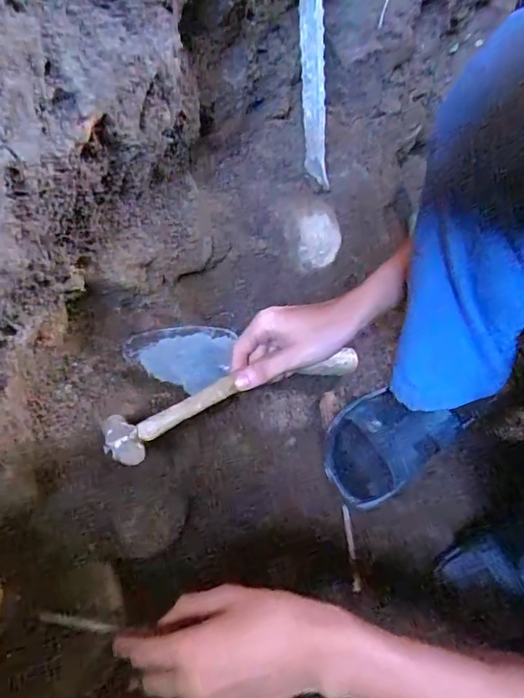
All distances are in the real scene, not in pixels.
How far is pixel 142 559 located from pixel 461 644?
1.056 feet

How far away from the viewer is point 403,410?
56.7 centimetres

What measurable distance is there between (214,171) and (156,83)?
202 millimetres

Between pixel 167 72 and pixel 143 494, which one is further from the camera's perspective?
pixel 143 494

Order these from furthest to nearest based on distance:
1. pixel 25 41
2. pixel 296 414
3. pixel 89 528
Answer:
pixel 296 414, pixel 89 528, pixel 25 41

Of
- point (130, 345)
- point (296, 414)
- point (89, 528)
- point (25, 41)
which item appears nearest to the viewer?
point (25, 41)

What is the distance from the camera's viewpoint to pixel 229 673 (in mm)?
321

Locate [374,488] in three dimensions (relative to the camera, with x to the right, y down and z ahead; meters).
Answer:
(0.124, 0.152, 0.543)

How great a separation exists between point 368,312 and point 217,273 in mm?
218

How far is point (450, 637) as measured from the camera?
1.587 feet

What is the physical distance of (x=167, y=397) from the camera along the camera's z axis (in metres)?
0.567

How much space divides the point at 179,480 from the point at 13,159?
1.166ft

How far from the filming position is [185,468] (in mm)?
554

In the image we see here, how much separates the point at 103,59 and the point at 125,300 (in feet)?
0.768

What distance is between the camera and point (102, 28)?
0.366m

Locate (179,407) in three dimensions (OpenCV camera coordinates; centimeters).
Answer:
(-7.7, 5.5, 46.5)

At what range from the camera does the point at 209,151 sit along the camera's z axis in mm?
608

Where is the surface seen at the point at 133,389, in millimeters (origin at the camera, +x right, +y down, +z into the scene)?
(-145, 46, 558)

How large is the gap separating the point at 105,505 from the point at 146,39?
427 millimetres

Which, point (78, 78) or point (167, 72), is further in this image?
point (167, 72)

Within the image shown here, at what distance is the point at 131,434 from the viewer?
0.438 m

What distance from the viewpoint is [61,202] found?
41.4cm

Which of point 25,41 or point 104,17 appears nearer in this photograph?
point 25,41
